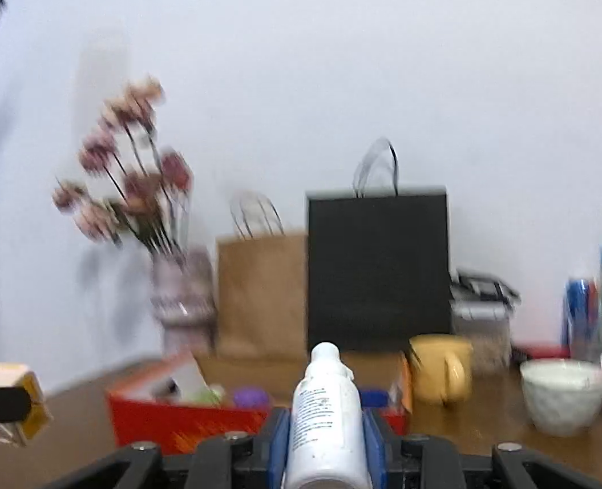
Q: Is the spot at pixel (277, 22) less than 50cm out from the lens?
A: no
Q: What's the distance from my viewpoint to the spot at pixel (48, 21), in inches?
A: ~45.4in
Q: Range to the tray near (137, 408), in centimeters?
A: ~41.3cm
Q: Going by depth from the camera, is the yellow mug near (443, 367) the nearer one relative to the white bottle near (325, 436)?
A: no
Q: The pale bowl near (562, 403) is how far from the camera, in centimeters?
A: ~38.9cm
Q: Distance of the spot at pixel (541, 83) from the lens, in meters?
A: ~0.748m
